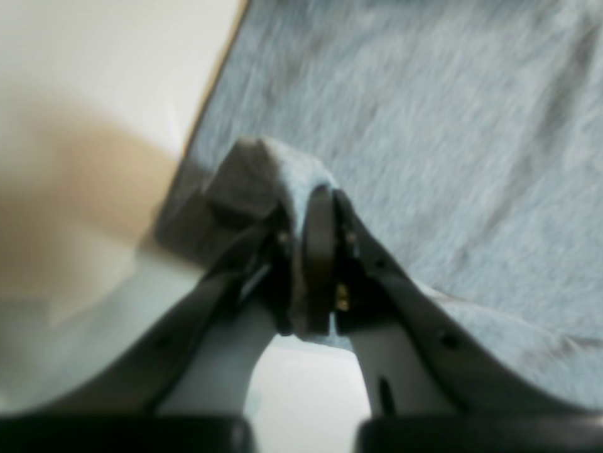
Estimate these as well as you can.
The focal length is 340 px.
Depth to point (95, 178), please. I need it in millimetres. No need to be exact. Write numbers in words.

one hundred eighty-seven millimetres

Can you tell how far point (576, 80) is from the camera? I need it in millimetres. No need to be exact. Write numbers in words.

two hundred seventy-eight millimetres

Tell me how far into the scene point (467, 244) sits, measured from the camera. I need it in millimetres. No need to be exact. Write numbers in words.

two hundred forty-five millimetres

I'd like the distance from the camera to point (475, 316). I need it in millimetres. No need to be exact. Write numbers in words.

two hundred forty-three millimetres

Say which is nearer to the lens: point (460, 180) or point (36, 228).

point (36, 228)

how far between point (467, 244) and point (460, 180)
I need it in millimetres. No need to be exact. Write numbers in words.

forty-seven millimetres

